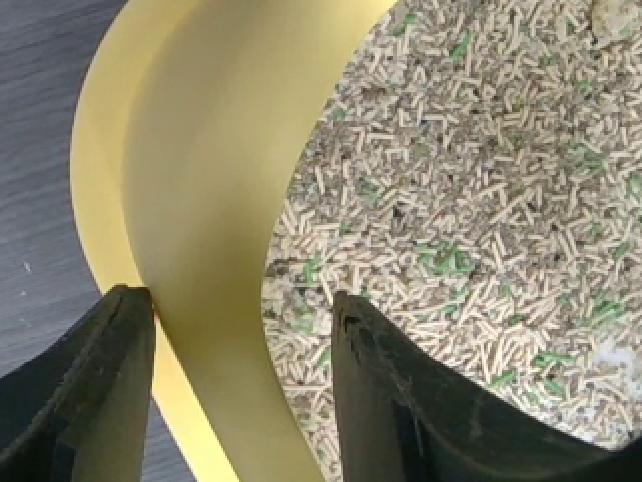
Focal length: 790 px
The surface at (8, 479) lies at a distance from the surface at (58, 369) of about 0.04 meters.
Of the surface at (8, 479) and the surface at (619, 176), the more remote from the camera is the surface at (619, 176).
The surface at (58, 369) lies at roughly 0.10 meters from the camera.
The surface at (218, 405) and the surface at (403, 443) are 0.06 meters apart.
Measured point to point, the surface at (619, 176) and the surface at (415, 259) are 0.08 meters apart.
